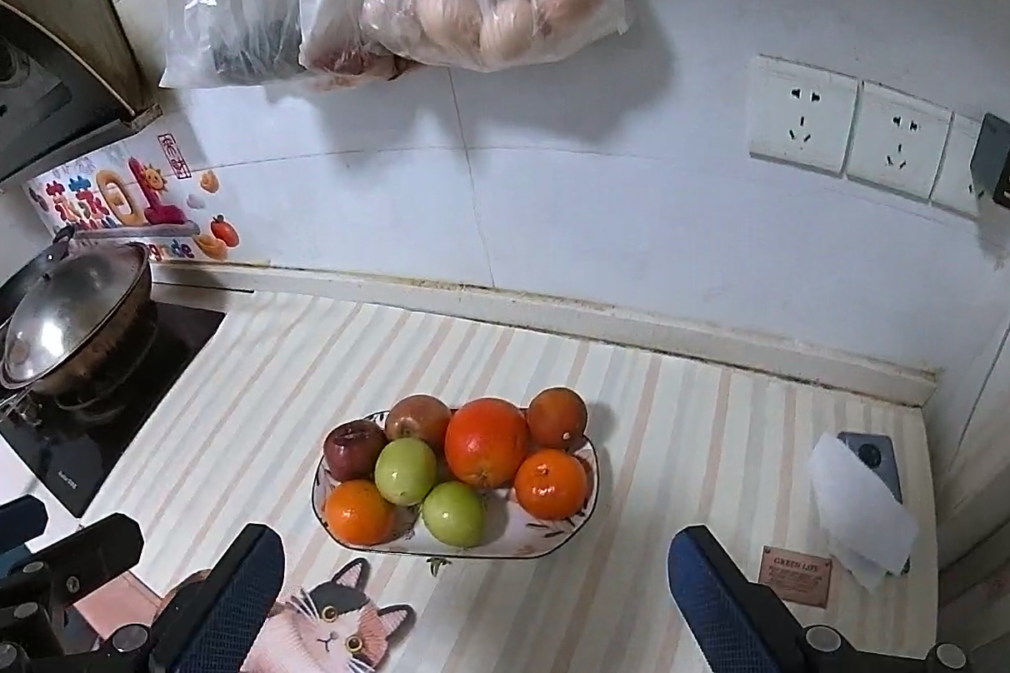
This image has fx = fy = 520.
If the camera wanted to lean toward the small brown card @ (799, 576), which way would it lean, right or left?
right
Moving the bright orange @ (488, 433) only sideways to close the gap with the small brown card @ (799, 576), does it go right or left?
right
